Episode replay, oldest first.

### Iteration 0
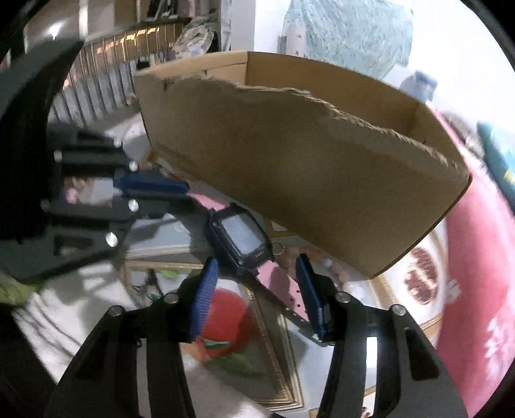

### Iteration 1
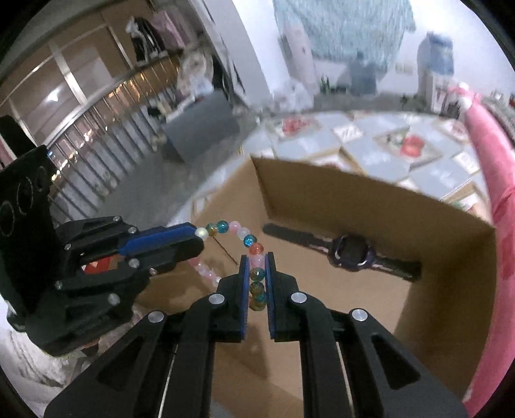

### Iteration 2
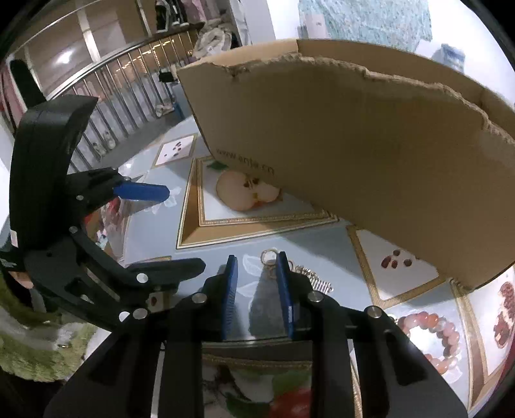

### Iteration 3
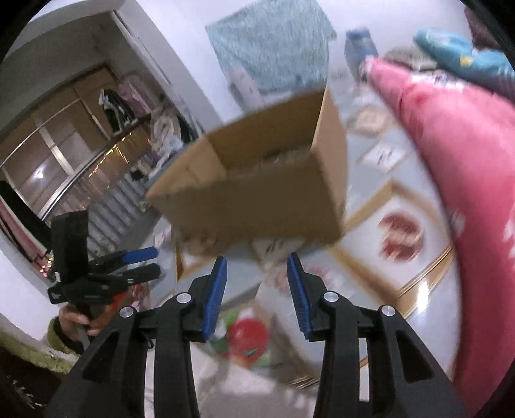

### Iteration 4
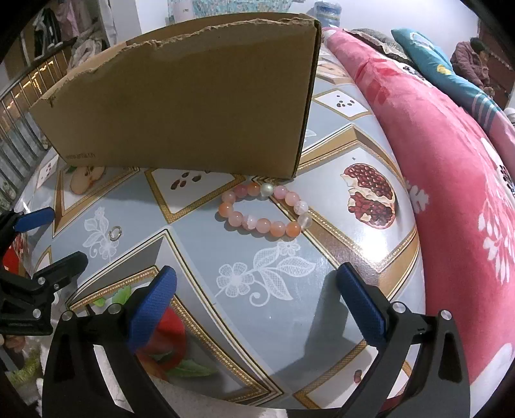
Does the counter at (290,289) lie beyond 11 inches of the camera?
No.
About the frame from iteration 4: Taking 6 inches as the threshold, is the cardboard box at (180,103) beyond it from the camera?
No.
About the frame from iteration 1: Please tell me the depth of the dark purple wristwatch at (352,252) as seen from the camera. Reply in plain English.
The dark purple wristwatch at (352,252) appears at a camera distance of 9.2 inches.
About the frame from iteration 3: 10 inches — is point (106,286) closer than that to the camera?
Yes.
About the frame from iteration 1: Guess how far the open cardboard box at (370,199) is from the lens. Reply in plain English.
The range from the camera to the open cardboard box at (370,199) is 7.7 inches.
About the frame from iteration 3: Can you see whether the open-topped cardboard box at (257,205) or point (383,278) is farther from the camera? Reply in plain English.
Between point (383,278) and the open-topped cardboard box at (257,205), the one that lies farther from the camera is the open-topped cardboard box at (257,205).
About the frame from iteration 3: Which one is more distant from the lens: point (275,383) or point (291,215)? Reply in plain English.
Between point (291,215) and point (275,383), the one that lies farther from the camera is point (291,215).
